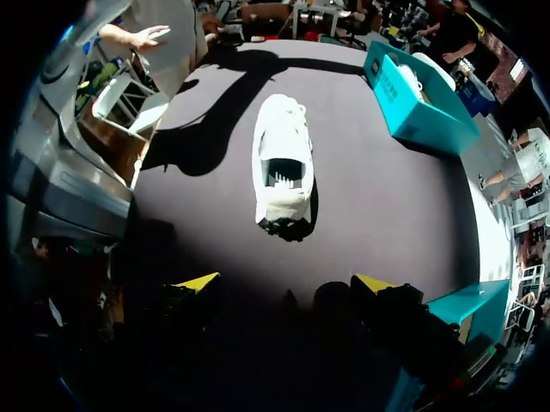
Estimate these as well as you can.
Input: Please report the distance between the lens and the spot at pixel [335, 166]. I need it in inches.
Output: 13.8in
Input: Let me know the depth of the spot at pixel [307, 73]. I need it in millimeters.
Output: 449mm
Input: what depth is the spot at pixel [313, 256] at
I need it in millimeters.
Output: 302mm
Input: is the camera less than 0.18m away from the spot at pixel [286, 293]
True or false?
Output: False
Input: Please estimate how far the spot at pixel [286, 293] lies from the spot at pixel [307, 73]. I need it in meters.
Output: 0.602m
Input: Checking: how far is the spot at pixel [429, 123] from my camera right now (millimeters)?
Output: 297mm
